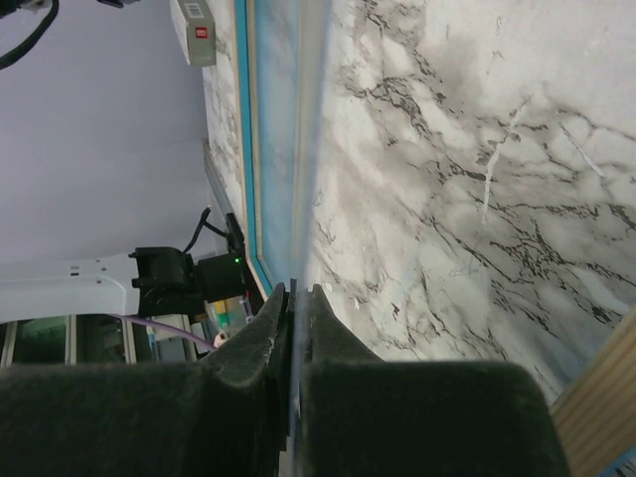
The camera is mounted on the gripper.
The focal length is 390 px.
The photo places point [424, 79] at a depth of 145 mm.
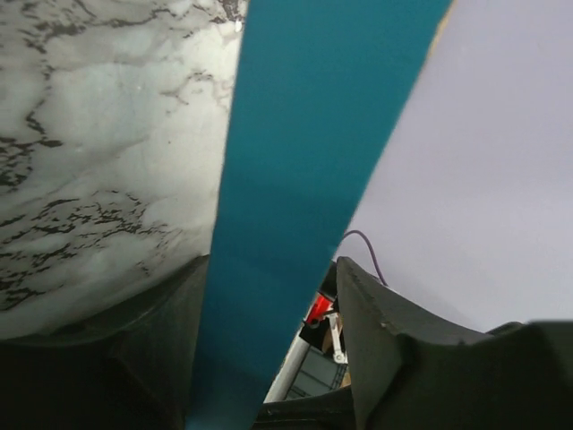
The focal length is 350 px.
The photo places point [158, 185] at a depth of 94 mm.
